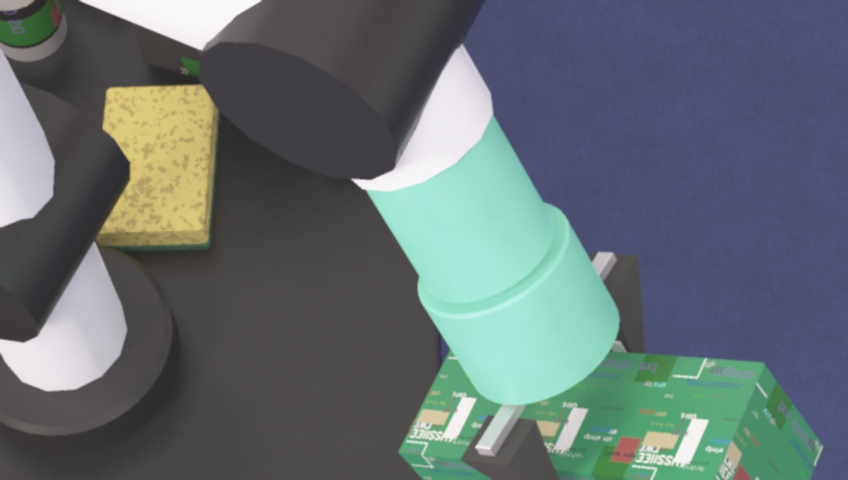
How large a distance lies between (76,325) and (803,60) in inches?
45.07

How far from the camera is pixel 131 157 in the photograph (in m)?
1.566

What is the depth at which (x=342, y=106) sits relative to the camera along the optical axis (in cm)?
107.6

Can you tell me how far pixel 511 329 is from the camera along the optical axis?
46.42 inches

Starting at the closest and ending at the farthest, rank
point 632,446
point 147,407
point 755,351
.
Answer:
point 632,446, point 147,407, point 755,351

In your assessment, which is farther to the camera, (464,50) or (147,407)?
(147,407)

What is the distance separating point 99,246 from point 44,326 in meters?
0.127

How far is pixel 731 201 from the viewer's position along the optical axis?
2.332 m

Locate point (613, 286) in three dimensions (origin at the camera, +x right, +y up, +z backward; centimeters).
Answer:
(9.5, -2.3, -125.9)

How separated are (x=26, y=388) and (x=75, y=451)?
0.047m

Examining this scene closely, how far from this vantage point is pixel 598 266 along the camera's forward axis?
4.154 feet

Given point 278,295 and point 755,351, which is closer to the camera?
point 278,295

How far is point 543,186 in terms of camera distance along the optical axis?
7.740 ft

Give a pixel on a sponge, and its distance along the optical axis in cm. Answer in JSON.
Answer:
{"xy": [163, 167], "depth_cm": 156.0}

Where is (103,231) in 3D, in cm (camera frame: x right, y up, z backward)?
(-19.6, 0.5, -154.3)

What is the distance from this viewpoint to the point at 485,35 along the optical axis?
8.038 feet

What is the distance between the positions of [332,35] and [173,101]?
53.5 cm

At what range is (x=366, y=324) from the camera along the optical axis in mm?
1522
